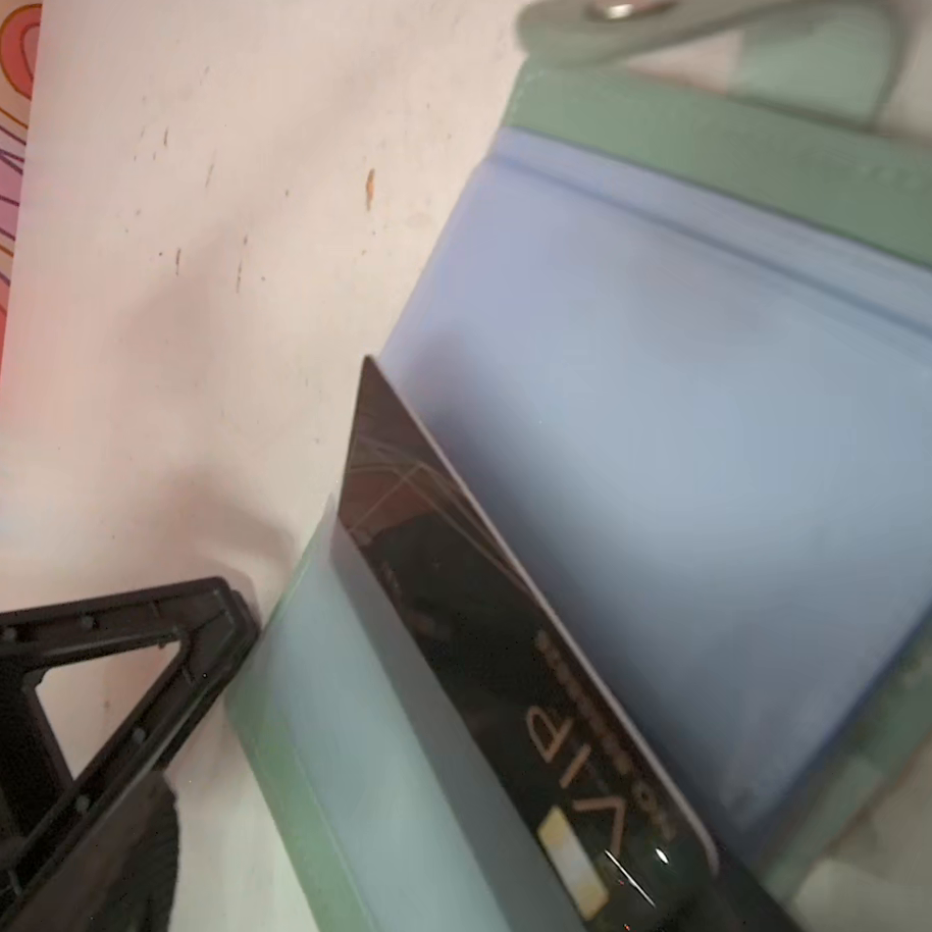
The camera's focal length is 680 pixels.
What is the length of the black VIP card @ (626, 846) at its widest or tallest, whichever is longer?
Answer:
9.2 centimetres.
Need depth of the black VIP card @ (626, 846) from the camera.
Answer:
8.2 centimetres.
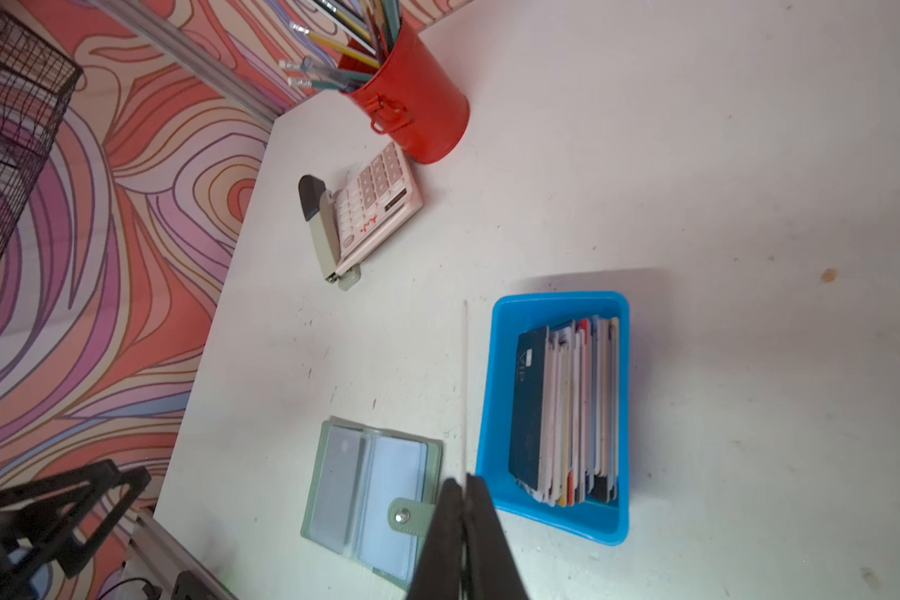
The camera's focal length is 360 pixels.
Need depth of the bright blue rectangular plastic tray @ (596, 521) from the camera.
Answer:
20.1 centimetres.
